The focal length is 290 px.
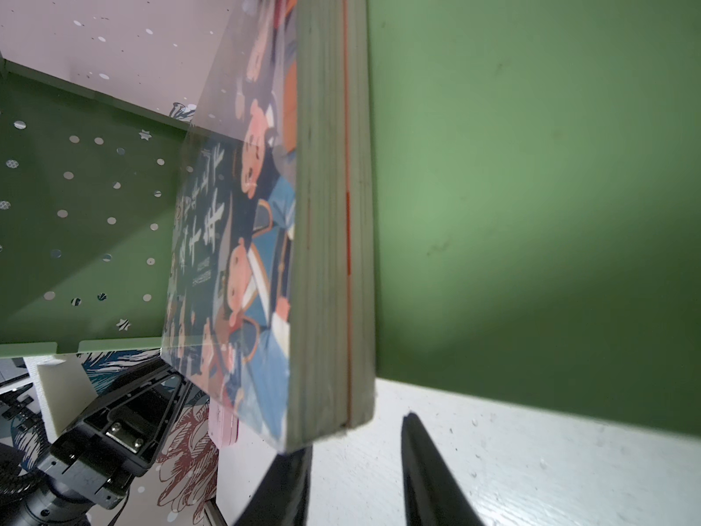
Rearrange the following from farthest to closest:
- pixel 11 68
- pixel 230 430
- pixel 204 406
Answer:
pixel 204 406 > pixel 230 430 > pixel 11 68

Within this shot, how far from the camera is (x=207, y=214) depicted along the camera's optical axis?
6.06 inches

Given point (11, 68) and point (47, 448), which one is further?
point (47, 448)

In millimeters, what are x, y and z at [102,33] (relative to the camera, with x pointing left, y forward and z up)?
(372, 447, 323)

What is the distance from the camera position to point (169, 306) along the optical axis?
0.236 metres

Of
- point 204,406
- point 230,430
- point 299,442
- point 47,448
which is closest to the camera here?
point 299,442

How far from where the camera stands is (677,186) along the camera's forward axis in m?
0.041

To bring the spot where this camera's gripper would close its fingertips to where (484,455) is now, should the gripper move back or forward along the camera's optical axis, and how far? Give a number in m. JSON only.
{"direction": "forward", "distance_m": 0.087}

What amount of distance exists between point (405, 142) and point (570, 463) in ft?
0.561

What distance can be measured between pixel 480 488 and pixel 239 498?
18.29 inches

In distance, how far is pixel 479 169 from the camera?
0.213 ft

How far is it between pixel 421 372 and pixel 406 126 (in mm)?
63

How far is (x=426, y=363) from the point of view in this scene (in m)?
0.073

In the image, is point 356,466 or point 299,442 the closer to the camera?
point 299,442

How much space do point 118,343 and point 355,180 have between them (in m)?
0.252

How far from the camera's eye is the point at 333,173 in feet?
0.267

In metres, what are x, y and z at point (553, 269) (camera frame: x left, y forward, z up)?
(-0.037, 0.053, -0.001)

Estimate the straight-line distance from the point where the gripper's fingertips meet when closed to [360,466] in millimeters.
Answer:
210

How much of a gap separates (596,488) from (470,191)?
0.535 ft

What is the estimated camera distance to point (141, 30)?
440 mm

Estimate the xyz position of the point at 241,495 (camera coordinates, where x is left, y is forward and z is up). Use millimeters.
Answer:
(174, 485, -349)

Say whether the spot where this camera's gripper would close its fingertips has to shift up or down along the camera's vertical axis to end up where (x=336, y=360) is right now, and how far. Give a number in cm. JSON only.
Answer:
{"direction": "up", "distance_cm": 2.5}

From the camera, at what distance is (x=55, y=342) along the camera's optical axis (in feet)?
0.706

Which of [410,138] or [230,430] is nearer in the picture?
[410,138]

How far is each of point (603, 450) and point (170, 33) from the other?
25.12 inches

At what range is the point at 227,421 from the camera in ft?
1.672

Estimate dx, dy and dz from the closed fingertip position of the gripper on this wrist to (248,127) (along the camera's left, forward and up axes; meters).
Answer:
(0.038, 0.014, 0.096)
